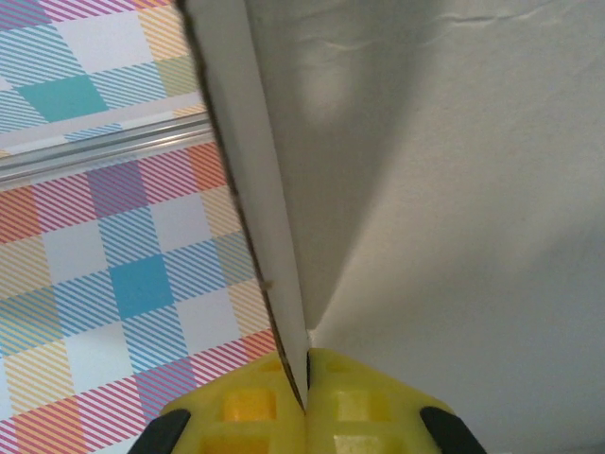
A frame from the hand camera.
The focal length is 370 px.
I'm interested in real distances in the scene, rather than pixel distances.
(1) What distance is there between point [71, 298] and point [138, 426]?
Solution: about 22.7 centimetres
(2) What's the 3D distance point [154, 231] to point [171, 288]?
Solution: about 10.3 centimetres
(3) Tell me the distance from the camera to point [154, 231].
Solution: about 63.3 centimetres
(4) Looking at this photo, what's the depth of point [146, 73]?
Solution: about 52.0 centimetres
(5) camera to point [42, 252] distance pls
Solution: about 60.2 centimetres
(6) Guess how far point [171, 288] is from the lens.
Solution: about 61.7 centimetres
(7) Can you measure point [146, 73] to point [42, 252]?
Solution: about 34.0 centimetres
(8) Estimate the camera's range to point [19, 84].
Solution: about 47.0 centimetres
